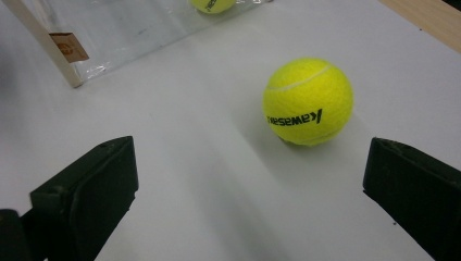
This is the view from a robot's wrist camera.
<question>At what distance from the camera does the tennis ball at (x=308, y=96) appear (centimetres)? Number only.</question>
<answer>15.3</answer>
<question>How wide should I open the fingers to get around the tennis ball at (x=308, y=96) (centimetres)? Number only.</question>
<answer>6.2</answer>
